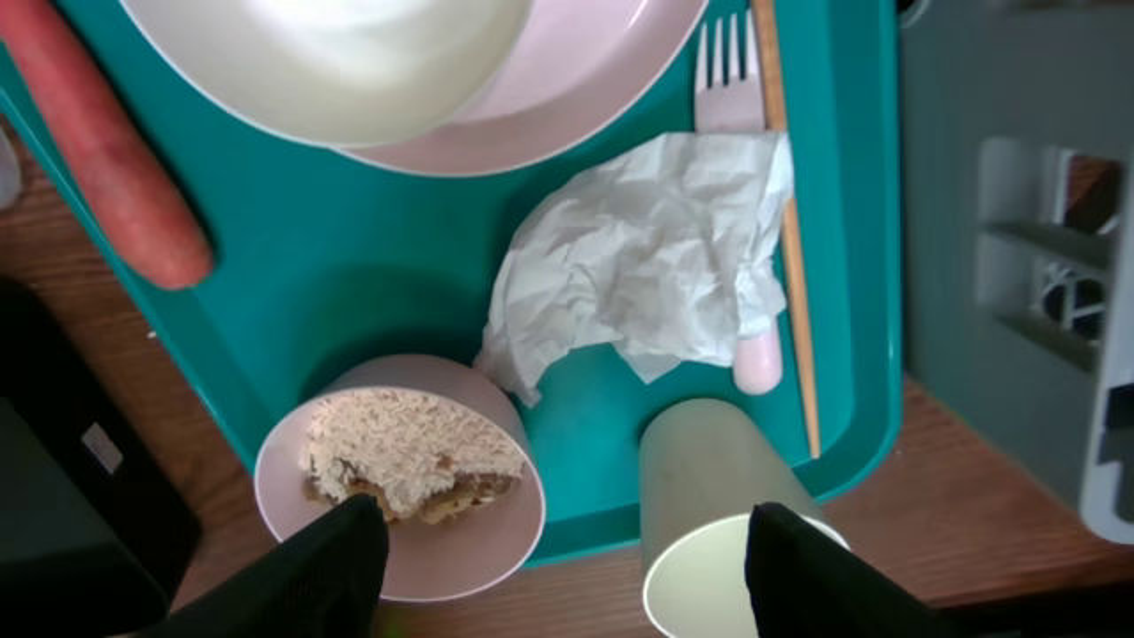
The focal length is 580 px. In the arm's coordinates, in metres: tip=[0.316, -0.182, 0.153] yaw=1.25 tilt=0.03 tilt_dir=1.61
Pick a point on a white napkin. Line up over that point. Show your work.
White napkin: at (635, 272)
Spot straight below the gripper: (558, 257)
Gap right in the picture ≈ 0.028 m
Gap up in the picture ≈ -0.003 m
Picture right, in the arm's axes = (cos(yaw), sin(yaw)) = (cos(1.25), sin(1.25)) = (0.315, 0.949)
Picture up, in the arm's axes = (-sin(yaw), cos(yaw)) = (-0.949, 0.315)
Move = gap right * picture right + gap up * picture up = 0.028 * (0.315, 0.949) + (-0.003) * (-0.949, 0.315) = (0.012, 0.026) m
Target = tip + move = (0.316, -0.182) + (0.012, 0.026) = (0.328, -0.156) m
Distance to move = sqrt(0.012^2 + 0.026^2) = 0.029 m
Already lined up (within 0.02 m)? 0.029 >= 0.02, so no
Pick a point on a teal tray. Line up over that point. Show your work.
Teal tray: at (309, 307)
Spot straight below the gripper: (558, 257)
Gap right in the picture ≈ -0.107 m
Gap up in the picture ≈ -0.032 m
Picture right, in the arm's axes = (cos(yaw), sin(yaw)) = (cos(1.25), sin(1.25)) = (0.315, 0.949)
Picture up, in the arm's axes = (-sin(yaw), cos(yaw)) = (-0.949, 0.315)
Move = gap right * picture right + gap up * picture up = -0.107 * (0.315, 0.949) + (-0.032) * (-0.949, 0.315) = (-0.003, -0.112) m
Target = tip + move = (0.316, -0.182) + (-0.003, -0.112) = (0.313, -0.294) m
Distance to move = sqrt((-0.003)^2 + (-0.112)^2) = 0.112 m
Already lined up (within 0.02 m)? 0.112 >= 0.02, so no
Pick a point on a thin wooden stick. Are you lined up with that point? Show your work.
Thin wooden stick: at (805, 374)
Spot straight below the gripper: (558, 257)
Gap right in the picture ≈ 0.114 m
Gap up in the picture ≈ -0.063 m
Picture right, in the arm's axes = (cos(yaw), sin(yaw)) = (cos(1.25), sin(1.25)) = (0.315, 0.949)
Picture up, in the arm's axes = (-sin(yaw), cos(yaw)) = (-0.949, 0.315)
Move = gap right * picture right + gap up * picture up = 0.114 * (0.315, 0.949) + (-0.063) * (-0.949, 0.315) = (0.096, 0.088) m
Target = tip + move = (0.316, -0.182) + (0.096, 0.088) = (0.412, -0.094) m
Distance to move = sqrt(0.096^2 + 0.088^2) = 0.130 m
Lined up (within 0.02 m)? 0.130 >= 0.02, so no
